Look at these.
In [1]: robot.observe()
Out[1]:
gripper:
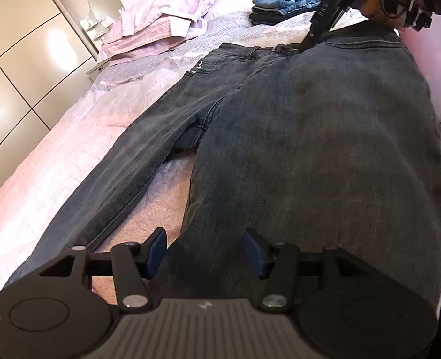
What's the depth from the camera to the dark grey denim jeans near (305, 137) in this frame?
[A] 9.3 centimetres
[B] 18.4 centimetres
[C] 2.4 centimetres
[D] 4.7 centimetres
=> B
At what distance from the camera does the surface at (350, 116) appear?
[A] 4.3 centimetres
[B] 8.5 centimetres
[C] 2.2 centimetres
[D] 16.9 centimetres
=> D
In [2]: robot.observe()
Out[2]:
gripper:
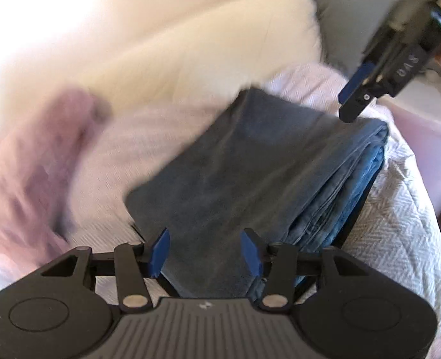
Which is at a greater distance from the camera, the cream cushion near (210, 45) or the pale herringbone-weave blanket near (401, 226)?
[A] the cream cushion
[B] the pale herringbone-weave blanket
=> A
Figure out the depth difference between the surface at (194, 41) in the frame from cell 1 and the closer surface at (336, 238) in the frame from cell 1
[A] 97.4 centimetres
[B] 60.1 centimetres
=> B
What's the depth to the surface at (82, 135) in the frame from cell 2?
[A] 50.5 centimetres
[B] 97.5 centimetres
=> A
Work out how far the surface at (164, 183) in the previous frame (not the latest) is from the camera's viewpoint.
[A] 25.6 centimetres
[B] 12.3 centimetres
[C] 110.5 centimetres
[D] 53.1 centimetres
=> A
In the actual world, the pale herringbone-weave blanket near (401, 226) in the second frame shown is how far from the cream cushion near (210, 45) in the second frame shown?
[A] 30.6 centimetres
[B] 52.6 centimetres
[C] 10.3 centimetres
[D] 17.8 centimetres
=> B
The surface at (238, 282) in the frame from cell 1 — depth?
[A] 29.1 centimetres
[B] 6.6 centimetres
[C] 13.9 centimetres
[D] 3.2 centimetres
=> C
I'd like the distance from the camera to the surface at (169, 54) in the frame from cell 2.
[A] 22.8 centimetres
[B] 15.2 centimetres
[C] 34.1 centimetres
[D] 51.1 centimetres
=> D
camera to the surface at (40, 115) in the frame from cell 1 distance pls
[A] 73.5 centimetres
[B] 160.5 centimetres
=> B
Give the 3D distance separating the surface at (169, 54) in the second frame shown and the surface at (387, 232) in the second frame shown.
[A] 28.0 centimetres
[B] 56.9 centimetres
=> B
